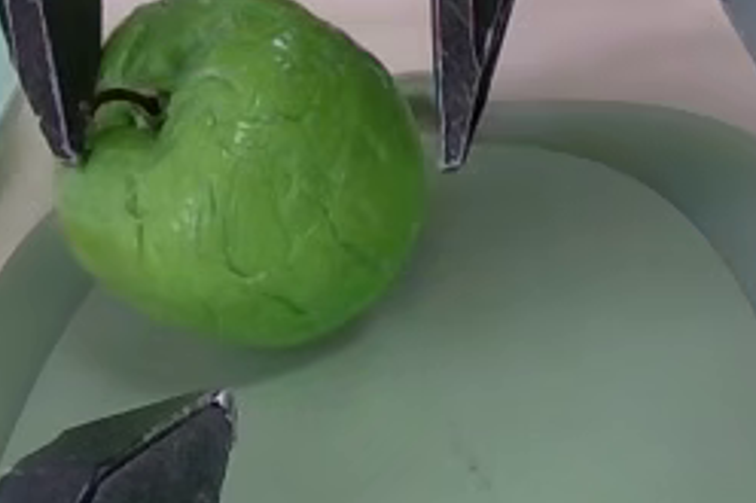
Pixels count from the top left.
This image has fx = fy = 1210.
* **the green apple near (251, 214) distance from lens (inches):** 9
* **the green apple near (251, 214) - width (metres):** 0.07
